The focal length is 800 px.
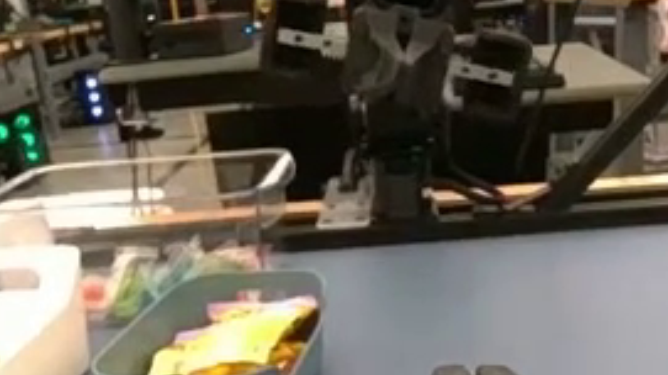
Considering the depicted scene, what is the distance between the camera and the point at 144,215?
0.631 metres

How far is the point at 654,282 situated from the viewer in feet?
1.967

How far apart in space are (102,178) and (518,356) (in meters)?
0.458

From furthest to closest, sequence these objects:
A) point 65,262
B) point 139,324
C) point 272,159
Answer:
point 272,159 > point 65,262 > point 139,324

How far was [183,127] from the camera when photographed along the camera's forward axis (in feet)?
4.212

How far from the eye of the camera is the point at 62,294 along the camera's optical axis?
21.68 inches

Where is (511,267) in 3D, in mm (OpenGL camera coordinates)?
(151, -68, -665)

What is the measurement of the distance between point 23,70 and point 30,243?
15.950 ft

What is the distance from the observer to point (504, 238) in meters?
0.739

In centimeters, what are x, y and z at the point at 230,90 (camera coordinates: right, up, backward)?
(-14.4, 13.5, -117.4)

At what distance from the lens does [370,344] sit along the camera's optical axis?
1.803 ft

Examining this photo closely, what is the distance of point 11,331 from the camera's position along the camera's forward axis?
0.560m

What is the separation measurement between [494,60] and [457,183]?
0.234m

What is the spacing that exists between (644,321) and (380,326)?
186 millimetres

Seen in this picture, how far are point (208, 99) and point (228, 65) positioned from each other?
60 millimetres

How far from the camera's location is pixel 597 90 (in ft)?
3.632

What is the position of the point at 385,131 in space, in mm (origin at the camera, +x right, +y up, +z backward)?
(49, 49, -740)

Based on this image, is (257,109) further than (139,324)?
Yes

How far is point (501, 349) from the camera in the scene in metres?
0.521

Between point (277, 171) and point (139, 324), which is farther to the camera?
point (277, 171)

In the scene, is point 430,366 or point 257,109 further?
point 257,109

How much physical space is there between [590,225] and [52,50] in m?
4.951

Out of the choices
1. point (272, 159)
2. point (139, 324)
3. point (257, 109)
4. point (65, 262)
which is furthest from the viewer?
point (257, 109)
